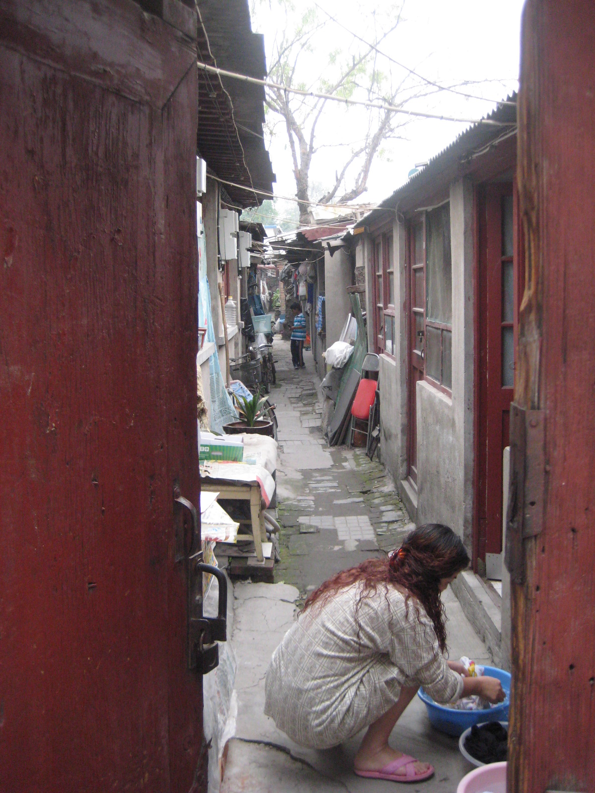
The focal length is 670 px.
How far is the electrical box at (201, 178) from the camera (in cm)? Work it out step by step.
Endpoints: (201, 157), (201, 196)
Physical size: about 31.6 cm
Size in pixels = 196 - 157 = 39 px
Depth = focal length * physical size / size in pixels = 670 * 31.6 / 39 = 542.9 cm
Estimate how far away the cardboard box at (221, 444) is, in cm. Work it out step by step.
Endpoints: (199, 447), (243, 447)
Physical size: about 36.2 cm
Size in pixels = 243 - 199 = 44 px
Depth = focal length * physical size / size in pixels = 670 * 36.2 / 44 = 551.2 cm
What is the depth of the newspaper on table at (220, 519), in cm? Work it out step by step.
Endpoints: (216, 492), (216, 541)
Physical size: about 27.5 cm
Size in pixels = 541 - 492 = 49 px
Depth = focal length * physical size / size in pixels = 670 * 27.5 / 49 = 376.0 cm
